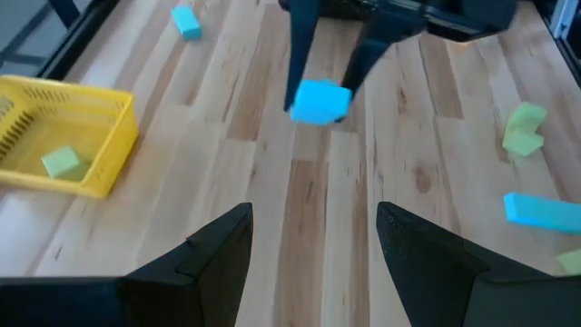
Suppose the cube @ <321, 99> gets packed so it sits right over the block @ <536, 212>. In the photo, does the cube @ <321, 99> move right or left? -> right
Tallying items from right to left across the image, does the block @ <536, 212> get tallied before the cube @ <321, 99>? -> yes
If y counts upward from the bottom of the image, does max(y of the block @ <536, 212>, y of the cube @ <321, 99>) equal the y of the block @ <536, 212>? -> no
